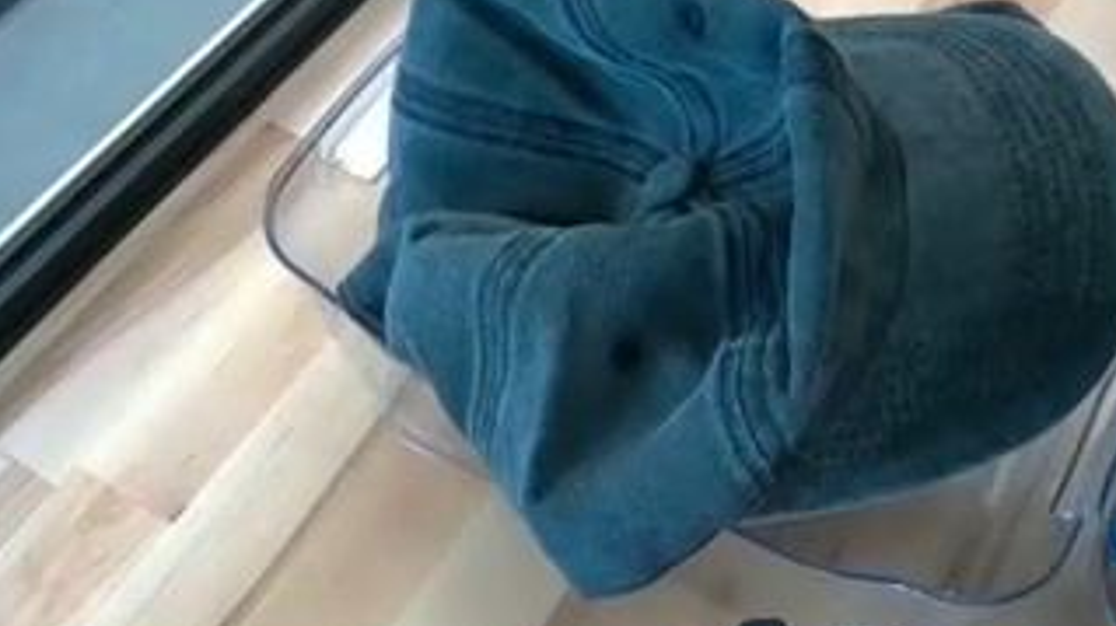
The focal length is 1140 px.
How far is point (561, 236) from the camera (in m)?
0.27
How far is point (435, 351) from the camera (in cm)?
28.6
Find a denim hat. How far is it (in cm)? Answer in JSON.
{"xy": [750, 274], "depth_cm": 27.2}
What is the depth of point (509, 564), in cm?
39.5
